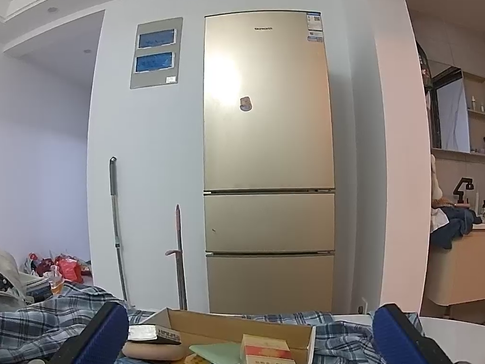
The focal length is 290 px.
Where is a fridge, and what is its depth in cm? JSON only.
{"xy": [269, 154], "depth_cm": 111.0}
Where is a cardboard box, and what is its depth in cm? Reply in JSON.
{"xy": [197, 328], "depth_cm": 43.0}
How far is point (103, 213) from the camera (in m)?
1.712
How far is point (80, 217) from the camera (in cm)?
321.3
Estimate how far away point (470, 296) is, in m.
1.165
